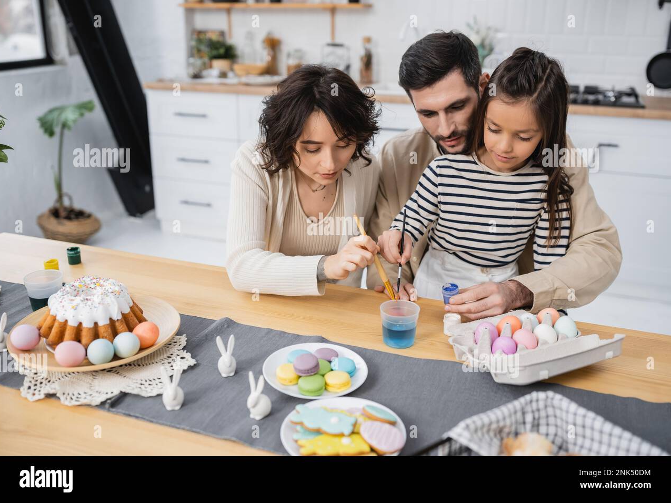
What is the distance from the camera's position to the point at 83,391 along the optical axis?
1.07 m

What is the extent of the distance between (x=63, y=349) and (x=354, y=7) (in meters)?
3.11

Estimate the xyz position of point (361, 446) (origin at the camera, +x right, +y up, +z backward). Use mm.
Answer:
(40, -295, -913)

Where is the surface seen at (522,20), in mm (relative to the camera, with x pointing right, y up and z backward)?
(1072, 1324, -3463)

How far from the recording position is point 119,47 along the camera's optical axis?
386cm

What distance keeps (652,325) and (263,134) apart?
2.25m

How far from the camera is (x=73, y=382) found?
3.62 ft

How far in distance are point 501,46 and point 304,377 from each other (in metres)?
3.03

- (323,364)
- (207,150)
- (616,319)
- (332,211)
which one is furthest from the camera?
(207,150)

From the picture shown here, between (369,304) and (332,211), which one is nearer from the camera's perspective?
(369,304)

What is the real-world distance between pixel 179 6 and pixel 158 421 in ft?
12.2

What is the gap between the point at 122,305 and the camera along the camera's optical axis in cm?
120

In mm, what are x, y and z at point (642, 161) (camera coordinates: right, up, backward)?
(1494, 439, -2940)

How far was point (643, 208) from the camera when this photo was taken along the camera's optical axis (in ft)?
9.88

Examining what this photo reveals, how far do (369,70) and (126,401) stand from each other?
3126 mm

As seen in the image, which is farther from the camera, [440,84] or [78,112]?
[78,112]

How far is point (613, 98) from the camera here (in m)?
3.01

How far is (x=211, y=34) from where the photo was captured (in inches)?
163

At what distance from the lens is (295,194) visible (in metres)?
1.72

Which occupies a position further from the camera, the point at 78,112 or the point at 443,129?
the point at 78,112

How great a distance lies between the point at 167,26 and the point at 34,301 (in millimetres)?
3319

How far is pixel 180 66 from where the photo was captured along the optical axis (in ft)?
14.0
